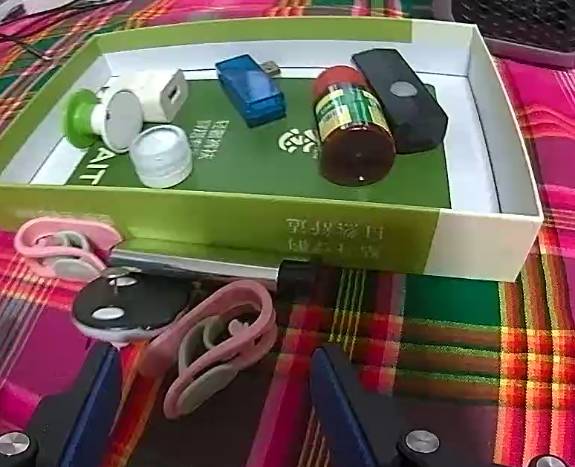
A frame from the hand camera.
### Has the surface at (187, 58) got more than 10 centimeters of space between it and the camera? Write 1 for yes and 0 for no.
1

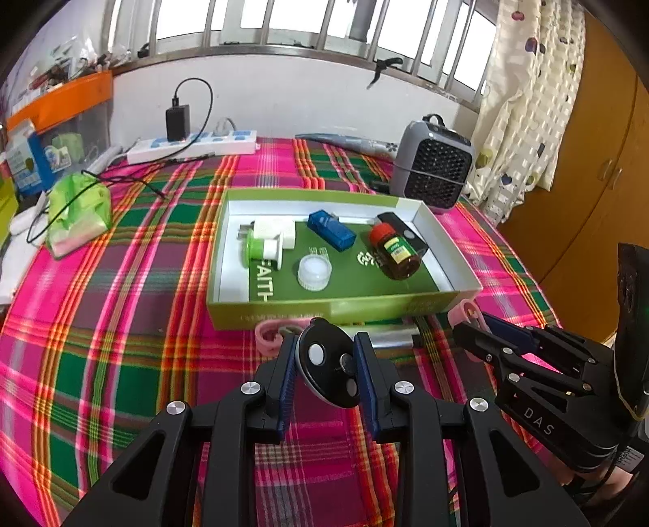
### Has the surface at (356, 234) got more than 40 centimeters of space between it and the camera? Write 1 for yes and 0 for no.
0

